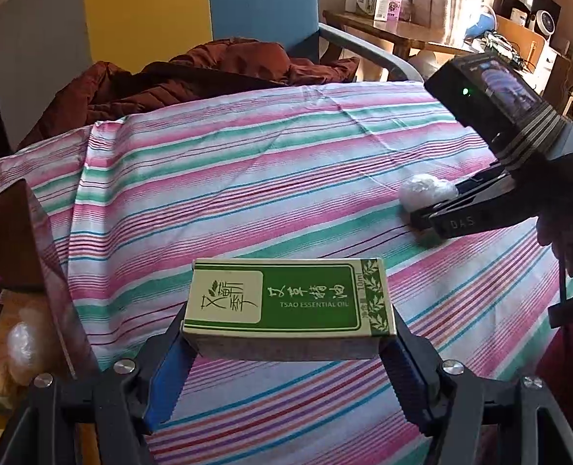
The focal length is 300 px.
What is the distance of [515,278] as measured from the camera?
223mm

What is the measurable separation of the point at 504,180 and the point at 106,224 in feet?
1.089

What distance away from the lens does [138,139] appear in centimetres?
33.0

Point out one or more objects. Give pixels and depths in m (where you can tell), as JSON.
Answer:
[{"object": "green essential-oil box", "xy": [288, 307], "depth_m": 0.096}, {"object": "brown jacket", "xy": [195, 72], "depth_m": 0.469}, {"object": "striped cloth", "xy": [245, 158], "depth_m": 0.314}, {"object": "open carton", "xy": [5, 274]}]

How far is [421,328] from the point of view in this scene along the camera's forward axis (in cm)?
19.3

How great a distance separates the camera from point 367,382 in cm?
16.7

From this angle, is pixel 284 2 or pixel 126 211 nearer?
pixel 126 211

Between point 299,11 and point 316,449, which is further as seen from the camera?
point 299,11

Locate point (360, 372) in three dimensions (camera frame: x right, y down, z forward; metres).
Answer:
(0.047, 0.089, 0.172)

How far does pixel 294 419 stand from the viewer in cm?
15.0

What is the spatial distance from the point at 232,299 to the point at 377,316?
4.8cm

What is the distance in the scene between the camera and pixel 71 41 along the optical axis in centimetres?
58.0

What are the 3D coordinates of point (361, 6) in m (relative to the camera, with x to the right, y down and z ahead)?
(0.334, -1.007, 1.027)

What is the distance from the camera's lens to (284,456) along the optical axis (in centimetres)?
13.4

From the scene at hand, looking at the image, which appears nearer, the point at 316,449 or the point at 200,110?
the point at 316,449

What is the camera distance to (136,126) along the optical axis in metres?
0.353

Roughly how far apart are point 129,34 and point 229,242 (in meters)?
0.834

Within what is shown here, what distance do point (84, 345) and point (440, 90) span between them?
0.905ft
